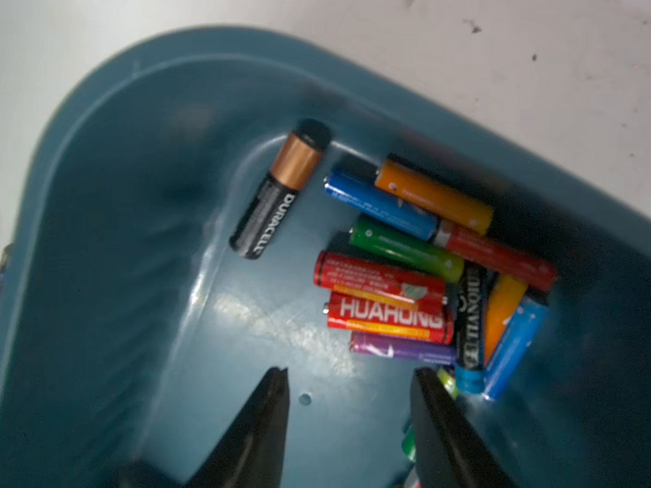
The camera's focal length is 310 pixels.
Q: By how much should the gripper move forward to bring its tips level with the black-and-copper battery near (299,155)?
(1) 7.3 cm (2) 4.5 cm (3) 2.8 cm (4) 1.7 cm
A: (2)
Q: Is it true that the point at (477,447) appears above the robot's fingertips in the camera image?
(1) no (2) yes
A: (1)
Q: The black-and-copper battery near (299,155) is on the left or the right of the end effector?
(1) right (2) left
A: (2)
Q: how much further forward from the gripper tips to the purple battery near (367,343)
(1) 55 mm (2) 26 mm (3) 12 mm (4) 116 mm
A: (2)
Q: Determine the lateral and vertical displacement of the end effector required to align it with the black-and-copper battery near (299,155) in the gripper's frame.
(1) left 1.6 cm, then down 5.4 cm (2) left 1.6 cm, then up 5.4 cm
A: (2)
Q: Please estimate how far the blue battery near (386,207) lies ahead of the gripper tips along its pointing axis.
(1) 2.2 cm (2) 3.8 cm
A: (2)
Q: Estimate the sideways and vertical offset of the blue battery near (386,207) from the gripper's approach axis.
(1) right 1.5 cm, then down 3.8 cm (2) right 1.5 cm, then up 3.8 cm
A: (2)
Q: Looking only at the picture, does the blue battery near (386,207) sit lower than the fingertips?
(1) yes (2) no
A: (2)
